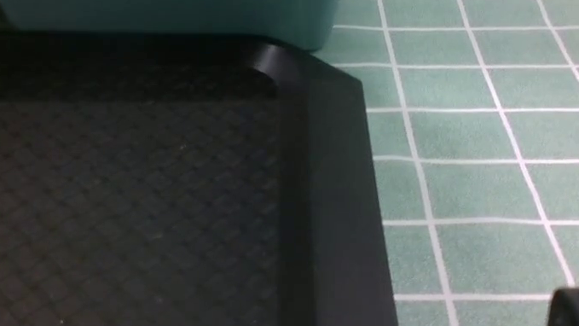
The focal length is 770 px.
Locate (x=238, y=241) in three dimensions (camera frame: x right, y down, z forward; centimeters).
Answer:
(-2.0, 3.1, 30.5)

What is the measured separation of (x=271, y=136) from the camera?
35.7 centimetres

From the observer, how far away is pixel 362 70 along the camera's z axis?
1.333 ft

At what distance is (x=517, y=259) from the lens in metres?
0.301

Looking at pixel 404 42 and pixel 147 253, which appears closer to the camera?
pixel 147 253

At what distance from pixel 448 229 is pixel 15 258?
0.554ft

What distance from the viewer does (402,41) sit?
42.8cm

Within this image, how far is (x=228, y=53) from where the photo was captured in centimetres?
40.0

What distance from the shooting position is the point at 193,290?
28.6cm

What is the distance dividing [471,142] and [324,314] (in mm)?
147

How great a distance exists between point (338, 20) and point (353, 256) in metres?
0.215

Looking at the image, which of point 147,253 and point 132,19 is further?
point 132,19

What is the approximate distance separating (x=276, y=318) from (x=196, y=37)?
0.598 ft

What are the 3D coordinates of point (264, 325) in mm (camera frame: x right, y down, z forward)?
(-9, 57, 273)

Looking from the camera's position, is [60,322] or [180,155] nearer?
[60,322]

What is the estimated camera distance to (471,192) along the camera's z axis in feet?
1.086

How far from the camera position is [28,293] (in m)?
0.286

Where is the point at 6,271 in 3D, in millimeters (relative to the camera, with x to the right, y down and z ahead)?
(-105, 40, 295)

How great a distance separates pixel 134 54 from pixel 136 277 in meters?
0.150

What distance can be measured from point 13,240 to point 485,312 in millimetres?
182

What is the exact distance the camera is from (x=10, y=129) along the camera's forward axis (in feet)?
1.182
